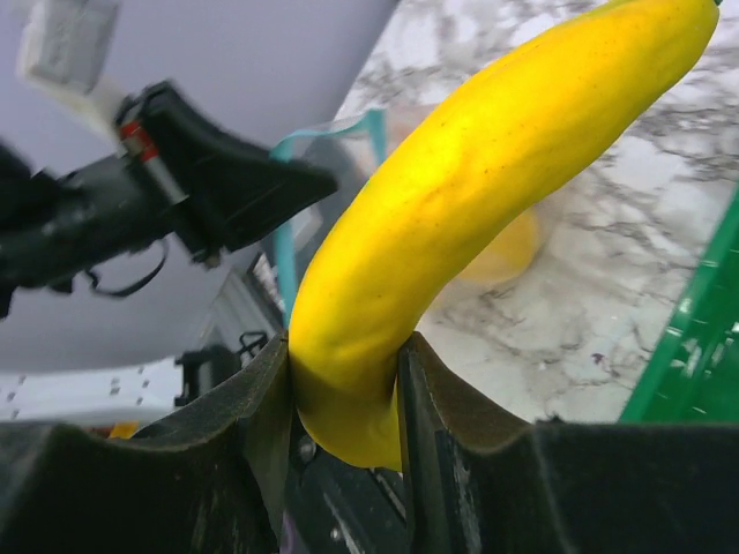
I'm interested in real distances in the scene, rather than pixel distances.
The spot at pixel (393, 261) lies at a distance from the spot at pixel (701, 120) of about 36.5 cm.
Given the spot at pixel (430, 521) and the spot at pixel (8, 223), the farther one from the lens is the spot at pixel (8, 223).
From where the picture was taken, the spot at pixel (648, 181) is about 36.0 cm away.
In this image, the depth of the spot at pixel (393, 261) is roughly 10.5 cm.
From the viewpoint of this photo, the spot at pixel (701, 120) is 34.5 cm away.
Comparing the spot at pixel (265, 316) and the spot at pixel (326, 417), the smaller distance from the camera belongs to the spot at pixel (326, 417).
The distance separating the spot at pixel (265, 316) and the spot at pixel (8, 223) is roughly 45.5 cm.
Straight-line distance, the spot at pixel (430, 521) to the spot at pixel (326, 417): 5.4 cm.
